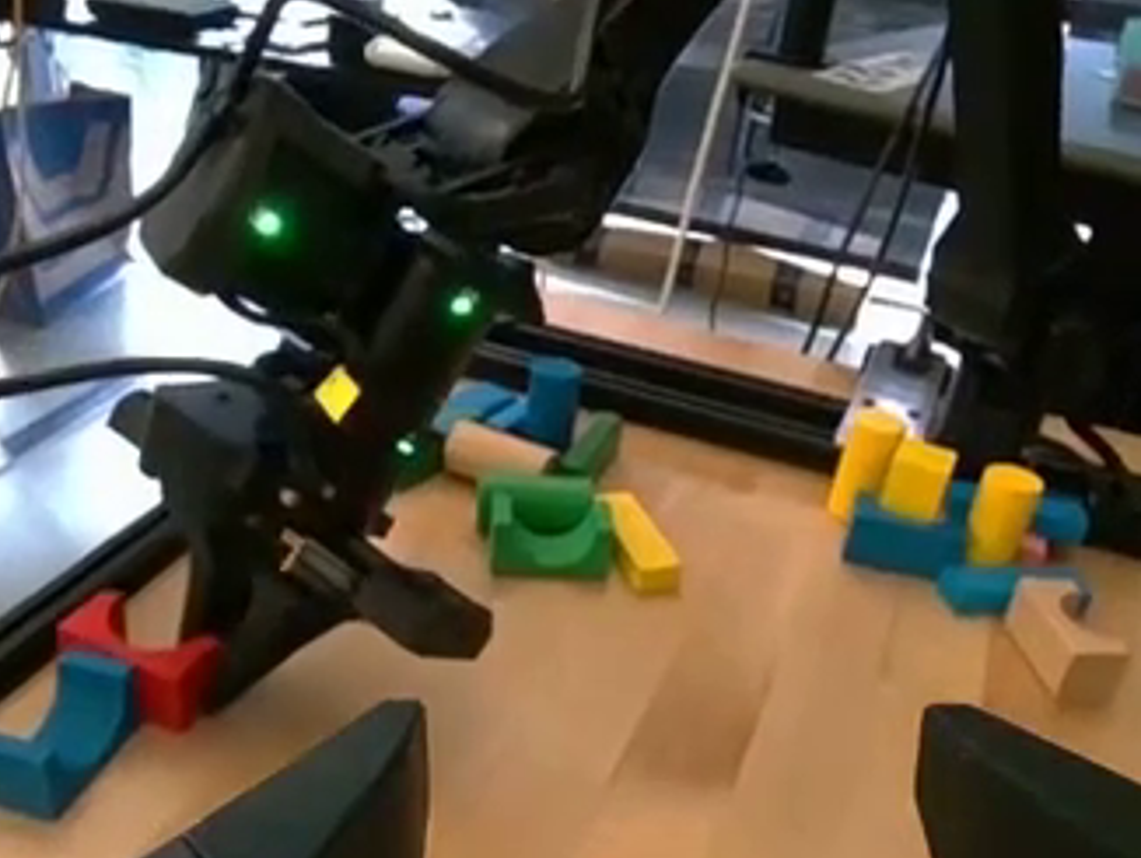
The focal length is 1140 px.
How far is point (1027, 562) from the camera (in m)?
0.610
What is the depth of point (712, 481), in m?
0.667
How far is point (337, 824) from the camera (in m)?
0.078
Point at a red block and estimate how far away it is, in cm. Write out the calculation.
Location: (176, 670)
Opposite edges: (60, 621), (209, 693)
Apparent size = √((209 - 60)² + (693 - 621)²) = 165 px
True size ≈ 6.6 cm
Depth = focal length × true size / apparent size = 1140 × 6.6 / 165 = 45.6 cm
